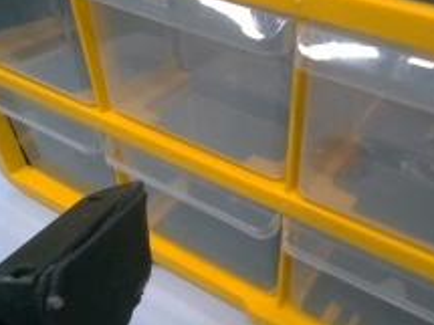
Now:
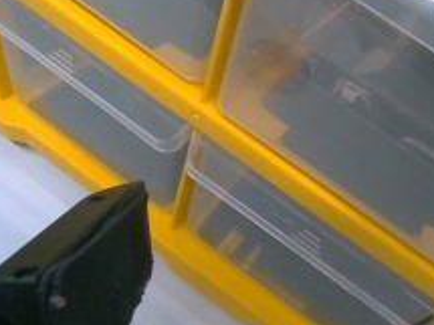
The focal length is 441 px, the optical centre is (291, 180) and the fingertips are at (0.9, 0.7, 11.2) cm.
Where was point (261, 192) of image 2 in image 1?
[348, 255]
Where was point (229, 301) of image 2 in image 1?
out of view
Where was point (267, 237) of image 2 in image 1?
[361, 297]
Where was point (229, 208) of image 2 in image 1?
[324, 278]
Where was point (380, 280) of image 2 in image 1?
out of view
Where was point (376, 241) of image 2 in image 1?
out of view
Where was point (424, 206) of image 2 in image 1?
out of view
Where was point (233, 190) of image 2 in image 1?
[324, 257]
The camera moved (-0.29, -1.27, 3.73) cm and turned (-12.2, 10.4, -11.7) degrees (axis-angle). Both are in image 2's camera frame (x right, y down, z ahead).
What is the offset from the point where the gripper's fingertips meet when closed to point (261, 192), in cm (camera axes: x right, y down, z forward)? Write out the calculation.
Same point in image 1: (348, 255)
Lens distortion: small
With the camera's turn undone = (348, 255) rotated by (12.2, -10.4, 11.7) degrees = (261, 162)
Parallax in y = 162 - 192 = -30 px
Pixels from centre = 162 - 180 = -18 px
Depth = (focal length * move down - pixels from centre * move ahead) / parallax = (441 * (-1.27) - (-18) * 3.73) / (-30) = (-560.07 - (-67.14)) / (-30) = -492.93 / (-30) = 16.4 cm
Right of the camera = (x - centre x) * depth / focal length = (261 - 291) * 16.4 / 441 = -1.1 cm
Down from the camera = (y - centre y) * depth / focal length = (192 - 180) * 16.4 / 441 = 0.4 cm
Offset = (right, down, depth) - fingertips = (-1.1, 0.4, 16.4) - (0.9, 0.7, 11.2) = (-2.0, -0.3, 5.2) cm
Between the fingers? no
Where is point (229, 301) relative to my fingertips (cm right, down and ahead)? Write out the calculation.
Same point in image 1: out of view, so can't triangulate
Depth by eye: about 22.8 cm
Right of the camera = (x - centre x) * depth / focal length = (229 - 291) * 22.8 / 441 = -3.2 cm
Down from the camera = (y - centre y) * depth / focal length = (301 - 180) * 22.8 / 441 = 6.3 cm
Offset = (right, down, depth) - fingertips = (-3.2, 6.3, 22.8) - (0.9, 0.7, 11.2) = (-4.1, 5.6, 11.6) cm
Between the fingers? no
